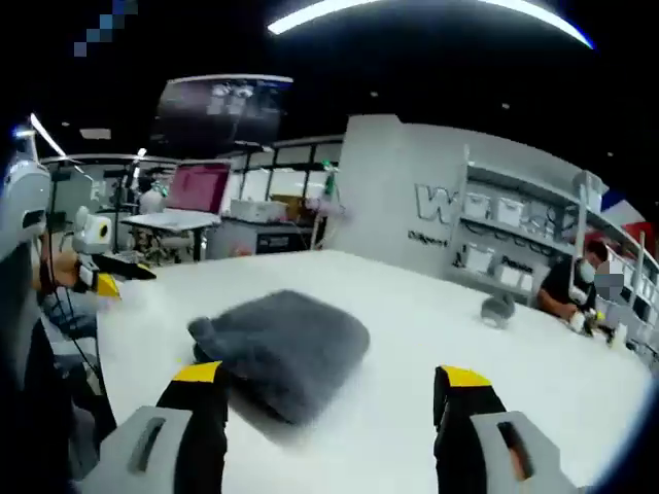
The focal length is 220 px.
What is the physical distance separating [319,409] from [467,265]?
0.725 m

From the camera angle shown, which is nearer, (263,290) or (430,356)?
(430,356)

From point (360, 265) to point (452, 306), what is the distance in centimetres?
27.6

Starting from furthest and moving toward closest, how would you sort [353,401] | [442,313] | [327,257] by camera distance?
[327,257]
[442,313]
[353,401]

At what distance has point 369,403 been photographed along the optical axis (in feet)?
0.597

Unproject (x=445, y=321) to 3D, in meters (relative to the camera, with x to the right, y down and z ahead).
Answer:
(0.197, 0.099, 0.333)

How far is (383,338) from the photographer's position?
29.0cm

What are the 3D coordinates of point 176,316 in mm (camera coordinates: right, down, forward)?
(-252, 84, 281)

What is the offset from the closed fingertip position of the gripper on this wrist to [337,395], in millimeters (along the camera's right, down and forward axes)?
(-6, 77, 64)

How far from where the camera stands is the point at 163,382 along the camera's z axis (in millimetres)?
160

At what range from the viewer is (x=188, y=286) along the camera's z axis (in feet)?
1.255

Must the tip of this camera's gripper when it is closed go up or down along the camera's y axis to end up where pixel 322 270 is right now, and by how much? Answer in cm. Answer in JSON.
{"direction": "up", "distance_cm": 4.2}

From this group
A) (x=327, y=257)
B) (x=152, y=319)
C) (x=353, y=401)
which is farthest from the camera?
(x=327, y=257)

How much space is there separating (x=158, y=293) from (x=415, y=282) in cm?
57.5

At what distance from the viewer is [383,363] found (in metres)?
0.239

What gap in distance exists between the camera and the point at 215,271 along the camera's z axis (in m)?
0.477

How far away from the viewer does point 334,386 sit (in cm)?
20.0

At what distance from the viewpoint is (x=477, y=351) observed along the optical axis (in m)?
0.250

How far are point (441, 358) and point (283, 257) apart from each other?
483mm

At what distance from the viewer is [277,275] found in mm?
485

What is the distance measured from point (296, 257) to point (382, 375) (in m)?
0.451

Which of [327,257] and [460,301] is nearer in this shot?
[460,301]

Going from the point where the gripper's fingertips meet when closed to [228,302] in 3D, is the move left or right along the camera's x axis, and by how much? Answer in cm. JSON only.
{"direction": "left", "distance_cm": 19.3}

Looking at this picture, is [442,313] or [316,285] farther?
[316,285]

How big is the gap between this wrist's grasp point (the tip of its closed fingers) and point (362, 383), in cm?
11.2

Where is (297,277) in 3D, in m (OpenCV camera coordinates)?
(-0.077, 0.029, 0.483)
